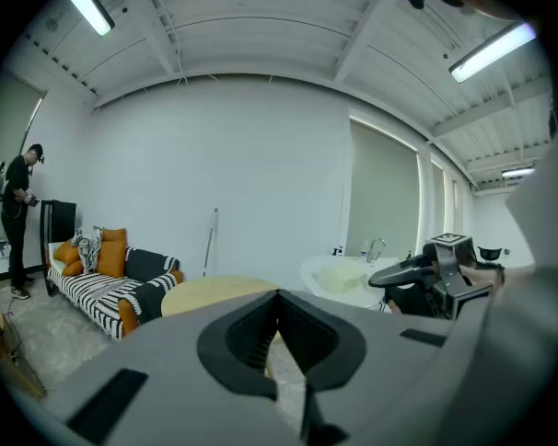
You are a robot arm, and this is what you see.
> For this image, determine the depth of the surface at (162, 239). Measure in millimeters. Leave out the unit.
1085
> If you measured from the camera, would the surface at (229, 258) or the surface at (398, 164) be closer?
surface at (229, 258)
> In the actual world, the surface at (189, 306) is how far from the surface at (207, 220) (millimeters)? Leave out the unit.
822
> farther from camera: the surface at (189, 306) than the surface at (179, 215)?
No.
> How far does the surface at (303, 148) sit from the surface at (179, 215) (millimeters)? Leave out the unit.
1310
> depth from camera for the surface at (303, 148)
Measure in millimeters. Leave out the unit.
1213
> What's the straight distance from the surface at (162, 239) over to the surface at (229, 258) (millimeters)? Leave out the unit.
695
